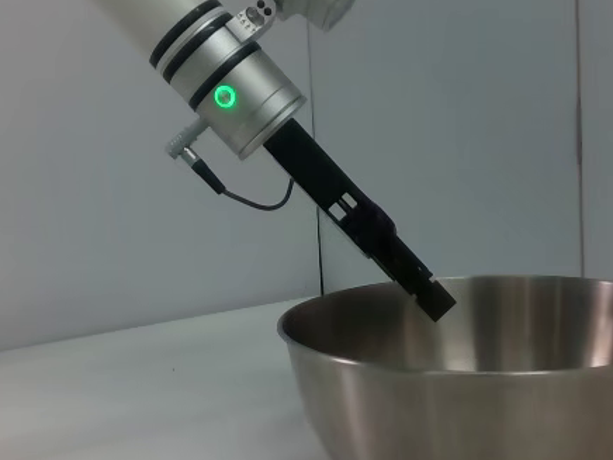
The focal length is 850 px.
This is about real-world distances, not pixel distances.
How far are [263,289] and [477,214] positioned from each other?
270mm

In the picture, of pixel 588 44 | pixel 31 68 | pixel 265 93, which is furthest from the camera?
pixel 31 68

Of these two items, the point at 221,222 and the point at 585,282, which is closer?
the point at 585,282

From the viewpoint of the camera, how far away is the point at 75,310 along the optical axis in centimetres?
80.8

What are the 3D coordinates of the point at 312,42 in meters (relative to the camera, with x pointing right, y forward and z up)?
(0.007, 0.891, 0.196)

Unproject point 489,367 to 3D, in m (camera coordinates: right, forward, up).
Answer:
(0.112, 0.519, -0.084)

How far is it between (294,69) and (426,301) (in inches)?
17.97

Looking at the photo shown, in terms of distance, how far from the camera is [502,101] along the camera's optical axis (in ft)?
2.255

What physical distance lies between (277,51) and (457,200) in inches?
10.61

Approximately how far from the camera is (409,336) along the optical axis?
52.6 centimetres

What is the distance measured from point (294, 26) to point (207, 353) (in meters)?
0.364

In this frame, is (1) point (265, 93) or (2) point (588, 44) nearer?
(1) point (265, 93)

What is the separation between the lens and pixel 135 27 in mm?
480

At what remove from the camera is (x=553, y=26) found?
2.095 ft

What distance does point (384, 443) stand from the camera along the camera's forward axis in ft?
1.226

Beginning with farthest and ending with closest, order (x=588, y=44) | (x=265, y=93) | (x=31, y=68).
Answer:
(x=31, y=68), (x=588, y=44), (x=265, y=93)

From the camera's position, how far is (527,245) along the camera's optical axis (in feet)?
2.241

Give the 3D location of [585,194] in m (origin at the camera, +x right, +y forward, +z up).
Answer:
(0.207, 0.632, 0.026)

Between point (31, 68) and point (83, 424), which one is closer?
point (83, 424)

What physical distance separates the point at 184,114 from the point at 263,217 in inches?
5.37

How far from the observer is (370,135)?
831 millimetres

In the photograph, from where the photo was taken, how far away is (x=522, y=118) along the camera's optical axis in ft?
2.208

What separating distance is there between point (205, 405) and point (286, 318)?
162 millimetres
